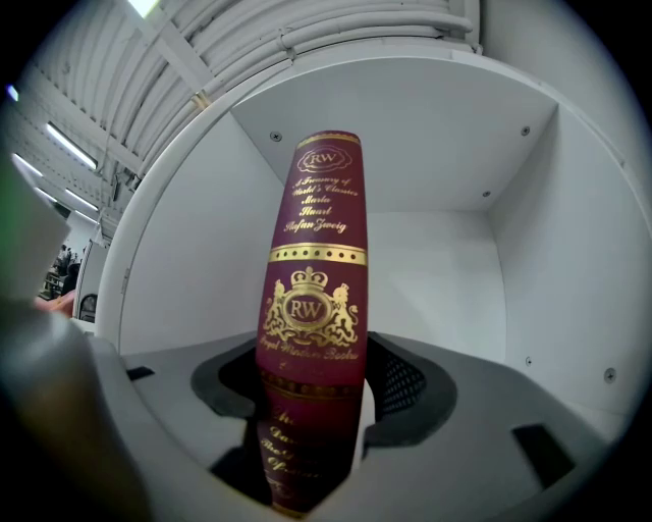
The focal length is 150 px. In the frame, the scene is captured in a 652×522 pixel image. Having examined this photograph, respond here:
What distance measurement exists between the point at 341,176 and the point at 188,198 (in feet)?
0.41

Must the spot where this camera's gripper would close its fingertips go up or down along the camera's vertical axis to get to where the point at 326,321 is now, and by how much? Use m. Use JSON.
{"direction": "up", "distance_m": 0.030}

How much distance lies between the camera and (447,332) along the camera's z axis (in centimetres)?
18.5

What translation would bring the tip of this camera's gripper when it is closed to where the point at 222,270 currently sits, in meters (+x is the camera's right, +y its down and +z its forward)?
(-0.094, -0.042, 0.029)

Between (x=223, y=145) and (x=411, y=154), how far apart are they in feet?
0.72

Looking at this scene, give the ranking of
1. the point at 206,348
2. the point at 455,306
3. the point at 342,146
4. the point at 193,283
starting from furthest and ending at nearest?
the point at 455,306 > the point at 193,283 > the point at 342,146 > the point at 206,348

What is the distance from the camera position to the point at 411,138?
0.14m

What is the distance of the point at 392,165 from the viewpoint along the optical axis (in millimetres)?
181

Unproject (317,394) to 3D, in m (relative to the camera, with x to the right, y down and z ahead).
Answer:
(-0.003, 0.052, 0.048)

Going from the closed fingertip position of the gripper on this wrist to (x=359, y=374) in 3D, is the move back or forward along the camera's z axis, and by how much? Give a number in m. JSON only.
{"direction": "back", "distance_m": 0.051}

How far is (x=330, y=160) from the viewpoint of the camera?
0.07 meters

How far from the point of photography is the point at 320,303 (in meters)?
0.06

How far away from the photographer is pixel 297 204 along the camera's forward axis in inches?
2.71

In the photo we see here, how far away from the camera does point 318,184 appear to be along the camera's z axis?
0.228 feet

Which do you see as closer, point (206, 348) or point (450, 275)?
point (206, 348)

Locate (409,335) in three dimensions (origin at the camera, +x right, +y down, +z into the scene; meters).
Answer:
(0.125, 0.116, 0.202)

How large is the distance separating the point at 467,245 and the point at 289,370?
1.025 ft

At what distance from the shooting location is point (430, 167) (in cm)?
16.9

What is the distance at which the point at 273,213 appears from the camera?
0.708ft

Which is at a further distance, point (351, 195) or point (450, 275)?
point (450, 275)

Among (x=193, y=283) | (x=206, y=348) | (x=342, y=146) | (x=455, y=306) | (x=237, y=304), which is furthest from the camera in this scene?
(x=455, y=306)

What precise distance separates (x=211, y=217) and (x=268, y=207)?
93mm

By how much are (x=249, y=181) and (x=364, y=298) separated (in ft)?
0.61

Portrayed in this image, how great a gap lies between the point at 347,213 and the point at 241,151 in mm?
171

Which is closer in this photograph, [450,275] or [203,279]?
[203,279]

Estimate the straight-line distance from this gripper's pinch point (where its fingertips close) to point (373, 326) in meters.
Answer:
0.15

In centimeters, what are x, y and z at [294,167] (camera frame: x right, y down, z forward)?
(-1.8, -5.4, 8.2)
